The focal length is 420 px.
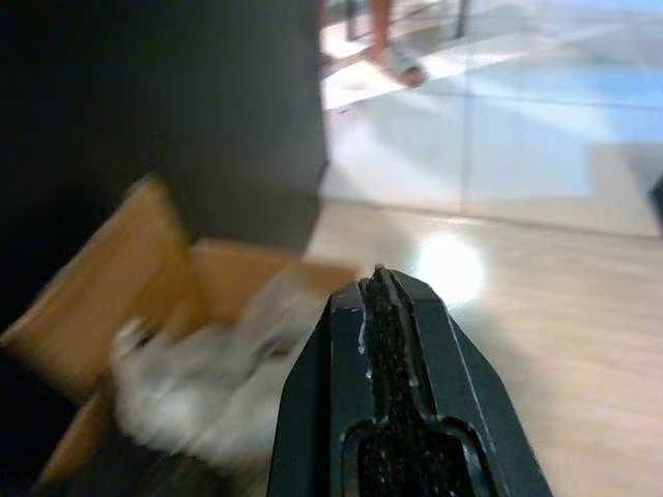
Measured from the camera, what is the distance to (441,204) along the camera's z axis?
100.5cm

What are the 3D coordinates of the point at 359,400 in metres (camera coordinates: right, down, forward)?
(0.004, 0.022, 0.063)

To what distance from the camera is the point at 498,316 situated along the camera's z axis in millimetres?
835

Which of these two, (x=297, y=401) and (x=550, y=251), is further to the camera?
(x=550, y=251)

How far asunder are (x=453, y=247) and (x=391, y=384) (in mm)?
896

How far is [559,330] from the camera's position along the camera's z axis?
2.674 ft

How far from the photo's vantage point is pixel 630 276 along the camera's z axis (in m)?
0.86

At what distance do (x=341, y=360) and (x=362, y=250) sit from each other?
34.26 inches

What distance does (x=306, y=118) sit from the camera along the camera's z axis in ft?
2.75

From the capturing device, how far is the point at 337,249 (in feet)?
3.09

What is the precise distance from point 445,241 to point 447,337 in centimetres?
89.7

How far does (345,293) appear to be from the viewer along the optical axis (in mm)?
87

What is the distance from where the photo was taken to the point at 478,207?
3.261 feet

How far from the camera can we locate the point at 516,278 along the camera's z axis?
87.5cm

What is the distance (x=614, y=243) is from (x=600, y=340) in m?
0.23

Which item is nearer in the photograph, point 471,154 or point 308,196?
point 308,196

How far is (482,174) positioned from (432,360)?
1.08m

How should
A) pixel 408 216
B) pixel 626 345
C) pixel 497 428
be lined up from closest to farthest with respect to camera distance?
pixel 497 428, pixel 626 345, pixel 408 216

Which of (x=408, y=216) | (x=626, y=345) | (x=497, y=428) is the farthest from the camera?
(x=408, y=216)

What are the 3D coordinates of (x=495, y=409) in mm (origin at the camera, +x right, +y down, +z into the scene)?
(24, 24, 63)

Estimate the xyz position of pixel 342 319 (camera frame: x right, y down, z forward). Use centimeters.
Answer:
(0.1, 1.3, 7.7)
